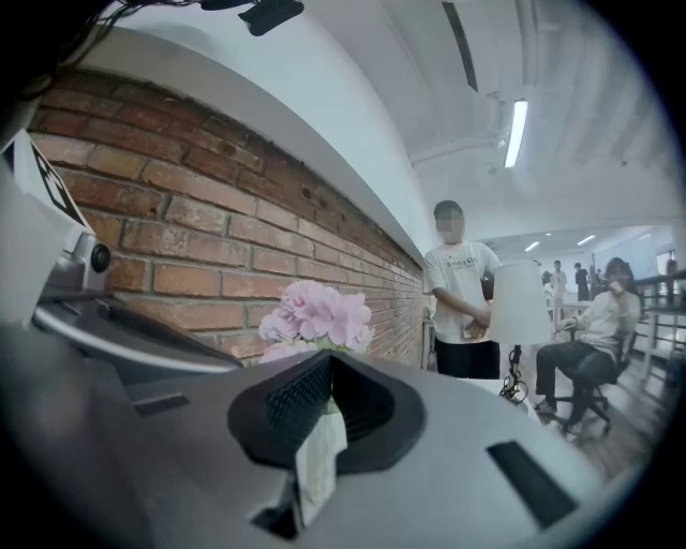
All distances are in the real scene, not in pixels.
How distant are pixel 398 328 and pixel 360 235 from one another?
0.69m

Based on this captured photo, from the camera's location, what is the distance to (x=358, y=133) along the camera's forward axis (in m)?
0.49

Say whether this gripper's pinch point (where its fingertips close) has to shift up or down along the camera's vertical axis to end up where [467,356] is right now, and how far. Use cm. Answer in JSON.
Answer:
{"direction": "down", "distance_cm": 39.3}

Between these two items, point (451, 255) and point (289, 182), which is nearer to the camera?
point (289, 182)

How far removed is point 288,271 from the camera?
0.39 m

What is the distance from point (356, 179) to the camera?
0.46 metres

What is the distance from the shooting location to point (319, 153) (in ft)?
1.20

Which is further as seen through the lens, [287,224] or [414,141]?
[414,141]

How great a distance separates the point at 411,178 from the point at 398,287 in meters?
1.15

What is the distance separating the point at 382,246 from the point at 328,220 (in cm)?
44.6

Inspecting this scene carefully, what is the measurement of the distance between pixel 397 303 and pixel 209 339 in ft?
3.25

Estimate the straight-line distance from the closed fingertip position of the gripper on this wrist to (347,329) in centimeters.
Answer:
2.8

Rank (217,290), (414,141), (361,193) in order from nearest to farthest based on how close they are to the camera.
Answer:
(217,290) < (361,193) < (414,141)

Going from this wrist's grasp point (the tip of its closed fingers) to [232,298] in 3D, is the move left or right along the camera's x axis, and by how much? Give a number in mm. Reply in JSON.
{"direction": "left", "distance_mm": 192}

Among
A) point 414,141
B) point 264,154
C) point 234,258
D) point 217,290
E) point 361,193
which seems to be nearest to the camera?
point 217,290

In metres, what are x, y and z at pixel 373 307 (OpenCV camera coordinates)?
(0.167, 0.151, 0.728)

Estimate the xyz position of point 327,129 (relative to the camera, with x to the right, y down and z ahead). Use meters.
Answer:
(-0.025, -0.368, 0.329)

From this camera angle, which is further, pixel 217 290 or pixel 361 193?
pixel 361 193

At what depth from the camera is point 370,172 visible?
511mm

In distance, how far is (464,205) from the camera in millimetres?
2389

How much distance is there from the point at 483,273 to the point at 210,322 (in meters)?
1.19

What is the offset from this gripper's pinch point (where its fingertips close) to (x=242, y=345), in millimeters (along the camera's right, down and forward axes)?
(-179, 87, 172)

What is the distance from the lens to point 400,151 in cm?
121.5

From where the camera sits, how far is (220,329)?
24.9 cm

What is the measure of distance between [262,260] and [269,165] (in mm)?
249

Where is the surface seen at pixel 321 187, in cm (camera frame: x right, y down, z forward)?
(-5.5, -29.4, 50.5)

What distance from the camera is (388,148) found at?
828 mm
